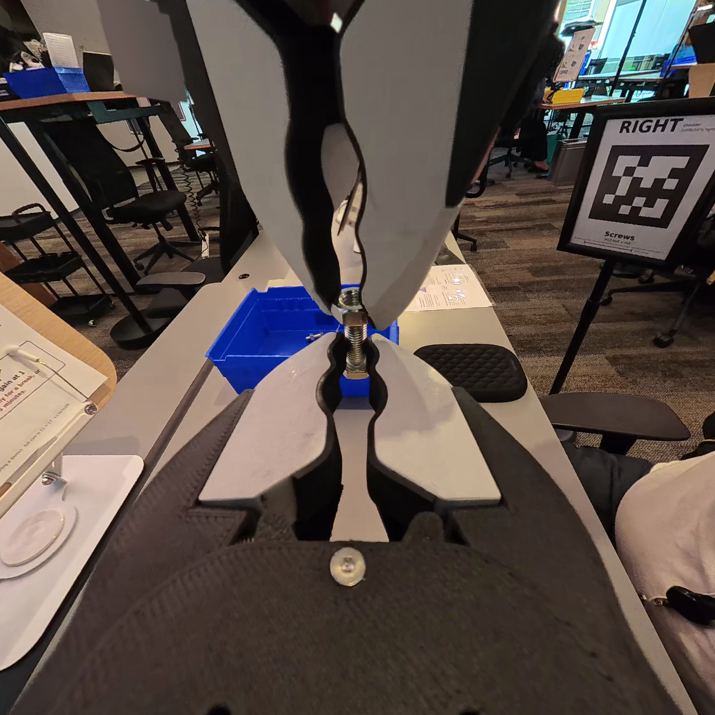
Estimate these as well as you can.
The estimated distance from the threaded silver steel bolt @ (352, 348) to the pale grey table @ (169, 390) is 55.1 centimetres.
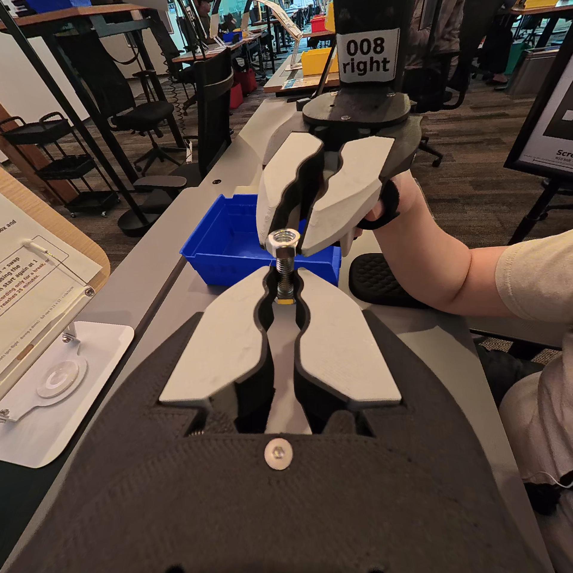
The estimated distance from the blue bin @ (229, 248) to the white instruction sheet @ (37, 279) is 35.0 centimetres.
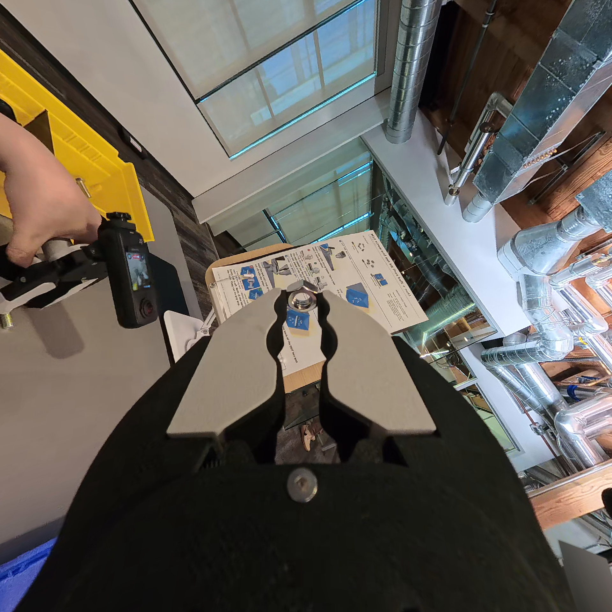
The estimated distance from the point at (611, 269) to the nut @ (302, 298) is 288.1 centimetres.
